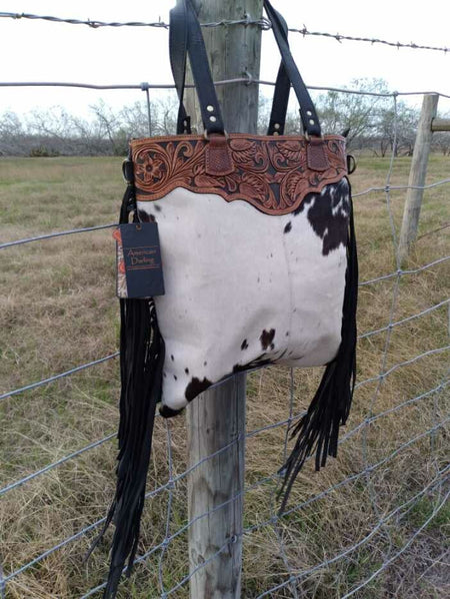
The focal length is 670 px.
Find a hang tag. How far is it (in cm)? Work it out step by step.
Pixel: (138, 261)
Edge pixels: (135, 223), (141, 297)
Apparent size = √((141 − 135)² + (297 − 223)²) = 74 px
Physical size ≈ 11.3 cm
Distance from the camera = focal length × physical size / apparent size = 670 × 11.3 / 74 = 102.3 cm
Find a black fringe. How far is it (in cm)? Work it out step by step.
Pixel: (134, 425)
Edge pixels: (113, 596), (131, 192)
Apparent size = √((131 − 113)² + (596 − 192)²) = 404 px
Physical size ≈ 68.7 cm
Distance from the camera = focal length × physical size / apparent size = 670 × 68.7 / 404 = 113.9 cm
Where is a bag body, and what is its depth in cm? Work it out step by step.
Pixel: (243, 256)
Edge pixels: (241, 369), (247, 136)
Apparent size = √((247 − 241)² + (369 − 136)²) = 233 px
Physical size ≈ 38.0 cm
Distance from the camera = focal length × physical size / apparent size = 670 × 38.0 / 233 = 109.3 cm
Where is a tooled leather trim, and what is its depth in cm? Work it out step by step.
Pixel: (249, 176)
Edge pixels: (133, 164), (345, 172)
Apparent size = √((345 − 133)² + (172 − 164)²) = 212 px
Physical size ≈ 33.9 cm
Distance from the camera = focal length × physical size / apparent size = 670 × 33.9 / 212 = 107.1 cm
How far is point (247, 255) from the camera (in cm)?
106.4
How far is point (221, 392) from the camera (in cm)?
130.2
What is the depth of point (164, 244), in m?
1.026
